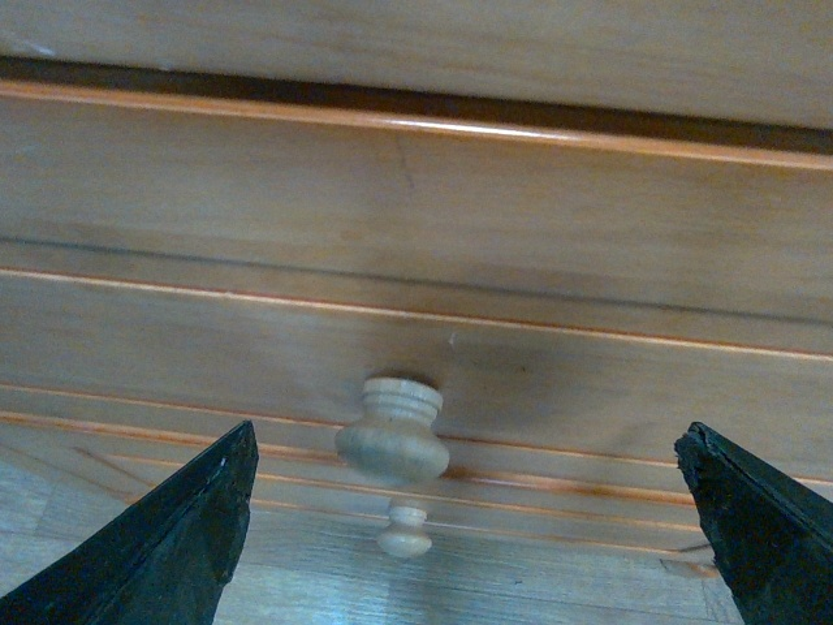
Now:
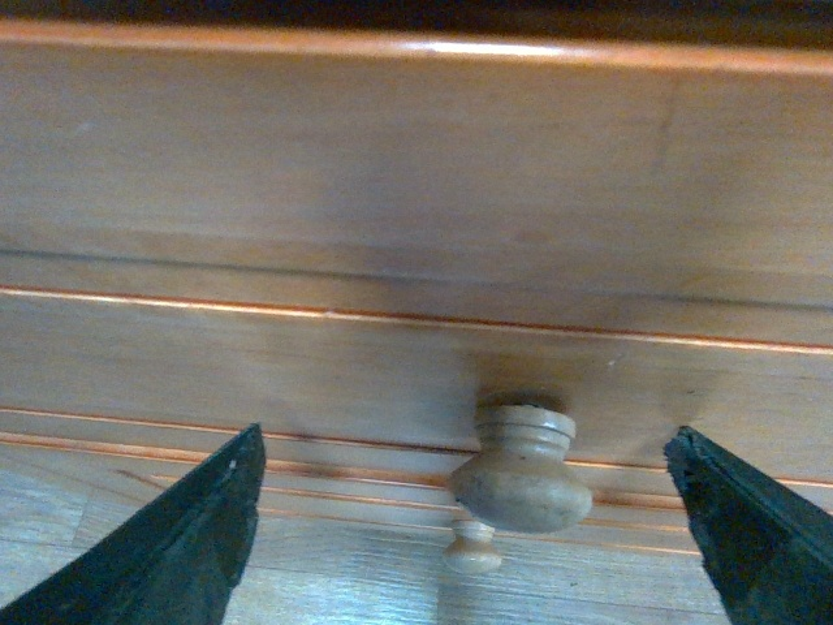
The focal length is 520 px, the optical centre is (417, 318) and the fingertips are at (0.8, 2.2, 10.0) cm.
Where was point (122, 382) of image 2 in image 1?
[72, 354]
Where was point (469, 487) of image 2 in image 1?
[346, 441]
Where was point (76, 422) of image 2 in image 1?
[35, 396]
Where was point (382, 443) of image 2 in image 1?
[297, 418]
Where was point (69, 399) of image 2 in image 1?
[28, 370]
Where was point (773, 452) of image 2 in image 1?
[612, 428]
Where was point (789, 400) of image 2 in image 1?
[596, 377]
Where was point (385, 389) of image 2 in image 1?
[288, 364]
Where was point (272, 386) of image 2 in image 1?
[194, 359]
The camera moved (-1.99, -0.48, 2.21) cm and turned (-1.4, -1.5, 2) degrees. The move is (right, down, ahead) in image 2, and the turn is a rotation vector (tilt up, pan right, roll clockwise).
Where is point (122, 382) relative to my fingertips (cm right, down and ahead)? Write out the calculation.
Same point in image 1: (72, 354)
Lens distortion: small
Corrected for the turn = (72, 354) rotated by (1.4, 1.5, -2) degrees = (93, 352)
Parallax in y = 352 - 382 = -30 px
Pixels from centre = 352 - 318 = 34 px
Depth = (focal length * move down - pixels from centre * move ahead) / parallax = (520 * (-0.48) - 34 * 2.21) / (-30) = (-249.6 - 75.14) / (-30) = -324.74 / (-30) = 10.8 cm
Right of the camera = (x - centre x) * depth / focal length = (122 - 417) * 10.8 / 520 = -6.1 cm
Down from the camera = (y - centre y) * depth / focal length = (382 - 318) * 10.8 / 520 = 1.3 cm
From the fingertips = (right, down, depth) - fingertips = (-6.1, 1.3, 10.8) - (0.8, 2.2, 10.0) = (-6.9, -0.9, 0.8) cm
Would closing now pinch that exact spot? no
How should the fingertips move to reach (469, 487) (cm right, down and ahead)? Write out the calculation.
Same point in image 1: (346, 441)
Lens distortion: small
Corrected for the turn = (346, 441) rotated by (1.4, 1.5, -2) degrees = (364, 429)
Parallax in x = 364 - 469 = -105 px
Pixels from centre = 364 - 417 = -53 px
Depth = (focal length * move right - pixels from centre * move ahead) / parallax = (520 * (-1.99) - (-53) * 2.21) / (-105) = (-1034.8 - (-117.13)) / (-105) = -917.67 / (-105) = 8.7 cm
Right of the camera = (x - centre x) * depth / focal length = (469 - 417) * 8.7 / 520 = 0.9 cm
Down from the camera = (y - centre y) * depth / focal length = (487 - 318) * 8.7 / 520 = 2.8 cm
From the fingertips = (right, down, depth) - fingertips = (0.9, 2.8, 8.7) - (0.8, 2.2, 10.0) = (0.1, 0.6, -1.3) cm
Would closing now pinch that exact spot? yes
